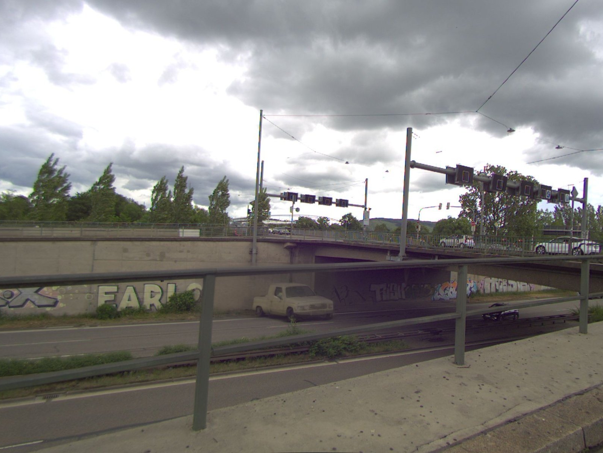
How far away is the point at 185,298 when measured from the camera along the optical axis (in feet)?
105

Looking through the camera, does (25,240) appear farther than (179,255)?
No

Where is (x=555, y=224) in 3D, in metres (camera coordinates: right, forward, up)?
(53.91, 76.35, 0.43)

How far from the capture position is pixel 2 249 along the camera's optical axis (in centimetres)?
2712

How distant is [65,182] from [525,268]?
45.9 metres

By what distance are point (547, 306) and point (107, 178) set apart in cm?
5224

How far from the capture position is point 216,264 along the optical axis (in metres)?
34.0

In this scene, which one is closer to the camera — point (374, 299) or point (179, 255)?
point (179, 255)

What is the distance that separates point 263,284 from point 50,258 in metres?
17.1

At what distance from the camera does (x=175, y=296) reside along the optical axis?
32.0 metres

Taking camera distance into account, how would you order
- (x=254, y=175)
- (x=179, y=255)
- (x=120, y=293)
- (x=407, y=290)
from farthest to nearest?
(x=407, y=290) → (x=254, y=175) → (x=179, y=255) → (x=120, y=293)

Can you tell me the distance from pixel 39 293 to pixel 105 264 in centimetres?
464

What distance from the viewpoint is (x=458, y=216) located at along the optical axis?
236 ft

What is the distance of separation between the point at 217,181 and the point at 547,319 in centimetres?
3891

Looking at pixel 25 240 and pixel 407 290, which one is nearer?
pixel 25 240

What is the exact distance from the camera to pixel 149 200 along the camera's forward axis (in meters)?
42.2

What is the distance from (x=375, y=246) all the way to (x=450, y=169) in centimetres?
778

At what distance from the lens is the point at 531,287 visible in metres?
59.1

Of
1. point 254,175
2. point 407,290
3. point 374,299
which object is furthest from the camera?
point 407,290

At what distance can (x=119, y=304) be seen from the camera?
30.4 metres

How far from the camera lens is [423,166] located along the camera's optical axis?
2568 centimetres

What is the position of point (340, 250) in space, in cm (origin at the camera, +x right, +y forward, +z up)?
(359, 3417, -208)

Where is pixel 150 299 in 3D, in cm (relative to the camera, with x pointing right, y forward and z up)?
(-1253, 3148, -585)
